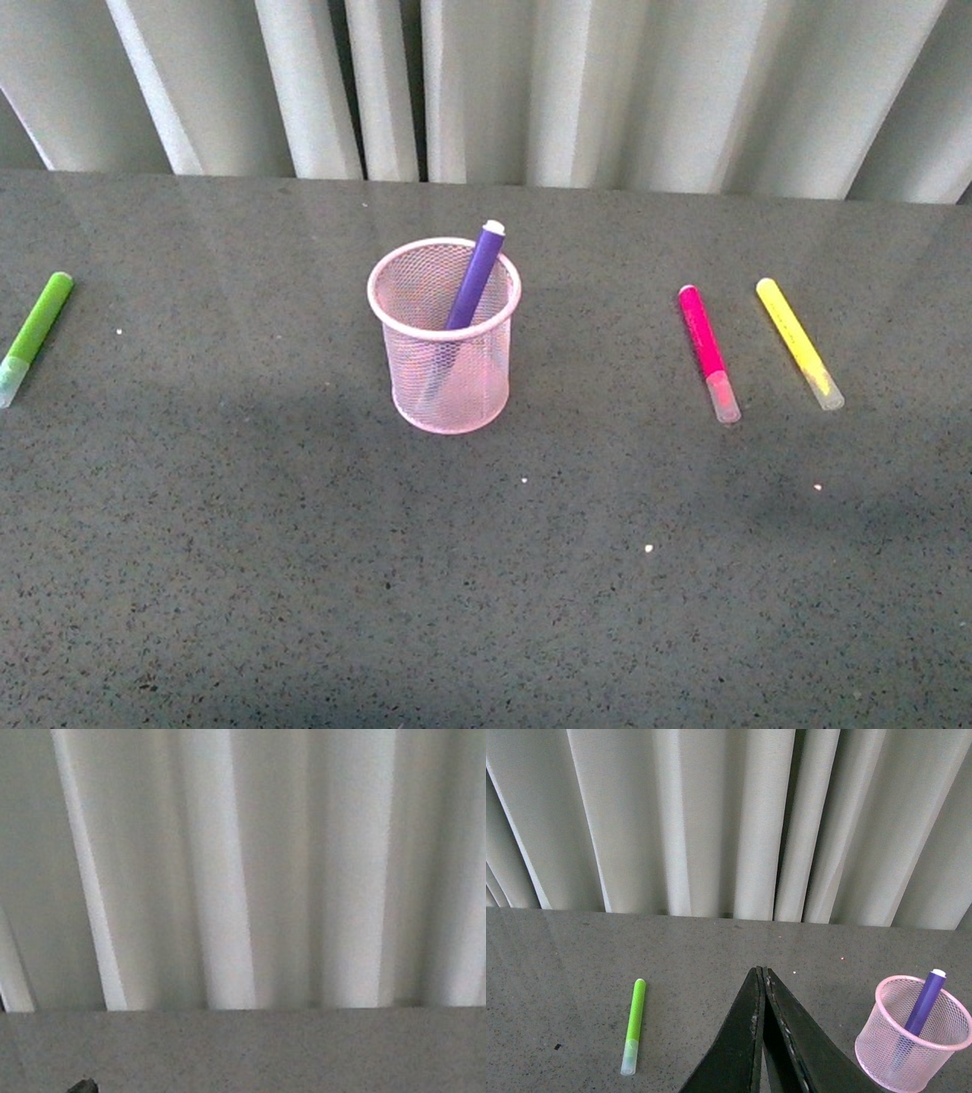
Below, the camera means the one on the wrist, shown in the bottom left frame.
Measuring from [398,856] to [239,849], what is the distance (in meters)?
0.153

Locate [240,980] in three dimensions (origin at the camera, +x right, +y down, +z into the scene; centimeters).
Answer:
(-0.2, 7.7, 65.6)

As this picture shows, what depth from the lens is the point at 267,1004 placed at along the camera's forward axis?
26.79 inches

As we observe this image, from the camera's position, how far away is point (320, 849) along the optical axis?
2.084 feet

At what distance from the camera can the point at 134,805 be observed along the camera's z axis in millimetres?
612

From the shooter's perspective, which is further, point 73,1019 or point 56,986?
point 56,986

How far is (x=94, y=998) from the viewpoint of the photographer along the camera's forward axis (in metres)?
0.729

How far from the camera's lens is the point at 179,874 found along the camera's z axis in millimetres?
668

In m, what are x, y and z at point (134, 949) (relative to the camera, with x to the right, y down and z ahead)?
(-0.118, 0.043, 0.660)

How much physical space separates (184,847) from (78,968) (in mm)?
200

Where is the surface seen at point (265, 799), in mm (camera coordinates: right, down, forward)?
(23, -106, 587)

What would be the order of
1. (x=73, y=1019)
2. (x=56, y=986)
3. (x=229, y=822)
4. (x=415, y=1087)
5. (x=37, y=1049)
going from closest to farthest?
(x=415, y=1087), (x=229, y=822), (x=37, y=1049), (x=73, y=1019), (x=56, y=986)

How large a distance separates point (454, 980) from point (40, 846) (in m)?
0.468

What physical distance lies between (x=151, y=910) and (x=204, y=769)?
0.578 feet

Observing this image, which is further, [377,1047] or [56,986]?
[56,986]

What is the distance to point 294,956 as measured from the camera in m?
0.691

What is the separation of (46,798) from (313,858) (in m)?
0.280

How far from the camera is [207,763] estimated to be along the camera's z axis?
0.561 metres

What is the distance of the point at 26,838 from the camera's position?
2.076ft

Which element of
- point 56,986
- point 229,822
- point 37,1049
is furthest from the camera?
point 56,986

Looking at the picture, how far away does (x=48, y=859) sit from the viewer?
25.80 inches

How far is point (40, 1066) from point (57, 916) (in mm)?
175
